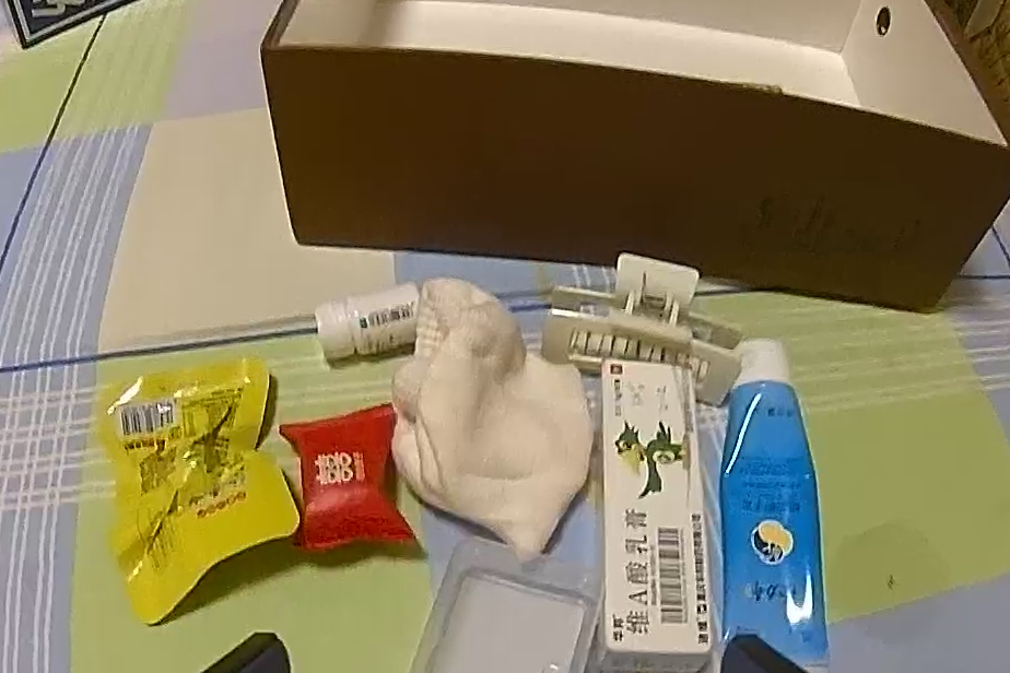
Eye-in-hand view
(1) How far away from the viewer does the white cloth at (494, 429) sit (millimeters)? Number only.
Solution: 308
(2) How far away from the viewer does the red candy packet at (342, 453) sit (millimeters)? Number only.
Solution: 311
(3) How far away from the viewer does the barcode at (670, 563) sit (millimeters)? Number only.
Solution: 292
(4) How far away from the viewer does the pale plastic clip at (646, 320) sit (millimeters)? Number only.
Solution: 329
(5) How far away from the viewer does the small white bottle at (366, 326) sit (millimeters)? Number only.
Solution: 347
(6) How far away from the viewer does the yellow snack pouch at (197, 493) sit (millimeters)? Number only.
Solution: 302
